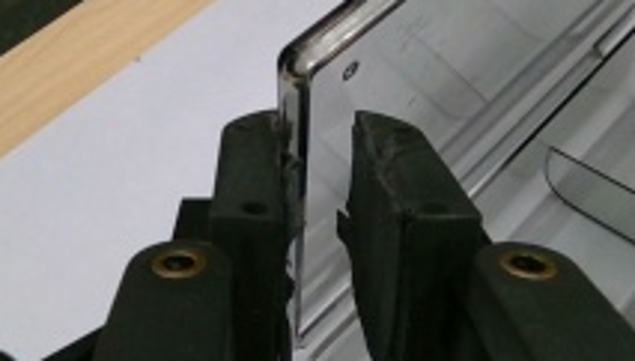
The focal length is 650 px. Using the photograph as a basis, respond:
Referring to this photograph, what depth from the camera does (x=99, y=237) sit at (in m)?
0.269

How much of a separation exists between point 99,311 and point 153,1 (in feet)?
0.721

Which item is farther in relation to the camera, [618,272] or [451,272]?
[618,272]

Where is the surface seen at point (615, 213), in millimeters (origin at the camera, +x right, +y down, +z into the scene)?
(104, 11, 235)

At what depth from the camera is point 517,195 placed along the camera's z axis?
0.255m

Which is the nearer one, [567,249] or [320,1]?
[567,249]

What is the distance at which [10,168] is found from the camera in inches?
11.75

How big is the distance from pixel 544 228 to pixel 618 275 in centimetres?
2.9

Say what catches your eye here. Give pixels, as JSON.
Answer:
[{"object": "thin transparent pane", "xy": [475, 13]}]

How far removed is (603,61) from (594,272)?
75 millimetres

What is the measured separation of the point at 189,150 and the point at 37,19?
128.6 centimetres

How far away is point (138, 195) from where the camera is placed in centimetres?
28.0

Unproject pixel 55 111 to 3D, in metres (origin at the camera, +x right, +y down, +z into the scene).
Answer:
(-0.145, -0.038, 0.347)

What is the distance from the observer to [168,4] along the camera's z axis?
0.391 metres

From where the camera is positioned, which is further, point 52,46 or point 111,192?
point 52,46

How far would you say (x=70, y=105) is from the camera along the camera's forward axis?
1.142ft

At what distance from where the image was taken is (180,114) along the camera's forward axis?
305 mm

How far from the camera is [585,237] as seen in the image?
243mm
